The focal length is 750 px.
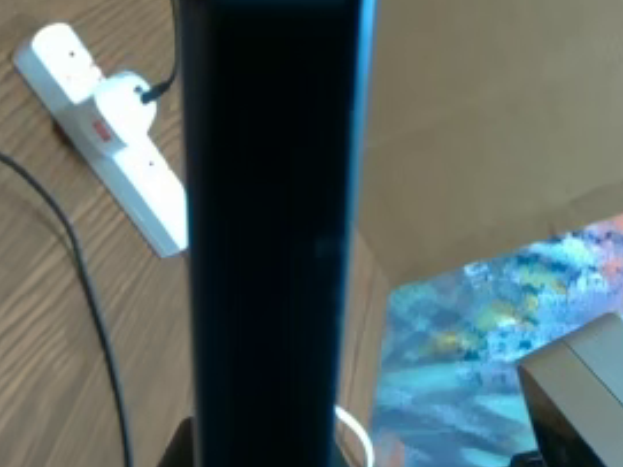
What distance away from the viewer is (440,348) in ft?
3.782

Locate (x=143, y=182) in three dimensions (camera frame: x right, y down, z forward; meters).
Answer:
(-0.135, -0.041, 0.592)

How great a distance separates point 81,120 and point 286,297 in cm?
53.1

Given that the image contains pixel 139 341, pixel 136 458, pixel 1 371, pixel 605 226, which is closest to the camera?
pixel 1 371

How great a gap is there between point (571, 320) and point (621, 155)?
27.2 cm

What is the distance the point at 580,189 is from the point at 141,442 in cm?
67.0

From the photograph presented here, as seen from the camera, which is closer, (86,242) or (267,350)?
(267,350)

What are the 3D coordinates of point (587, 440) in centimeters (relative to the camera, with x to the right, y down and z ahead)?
(5.0, 3.8, 14.1)

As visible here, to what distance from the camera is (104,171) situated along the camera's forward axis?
1.909 feet

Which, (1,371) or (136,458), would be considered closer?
(1,371)

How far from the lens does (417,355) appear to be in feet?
3.827

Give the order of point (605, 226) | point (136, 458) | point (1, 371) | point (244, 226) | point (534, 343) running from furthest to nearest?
point (534, 343)
point (605, 226)
point (136, 458)
point (1, 371)
point (244, 226)

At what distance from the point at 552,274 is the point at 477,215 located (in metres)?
0.150

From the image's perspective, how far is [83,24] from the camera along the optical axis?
63.8cm

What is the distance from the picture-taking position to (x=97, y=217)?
22.46 inches

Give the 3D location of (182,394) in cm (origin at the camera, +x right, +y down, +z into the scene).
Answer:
(-10.2, 12.5, 58.8)

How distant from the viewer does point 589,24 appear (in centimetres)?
85.9

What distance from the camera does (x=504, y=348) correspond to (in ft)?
3.725

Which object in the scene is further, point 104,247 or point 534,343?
point 534,343

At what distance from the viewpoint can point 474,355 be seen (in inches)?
45.29

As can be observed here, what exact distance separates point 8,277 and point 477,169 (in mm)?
656

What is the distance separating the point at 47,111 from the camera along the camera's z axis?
0.559m

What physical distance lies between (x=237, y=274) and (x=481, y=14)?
2.901ft
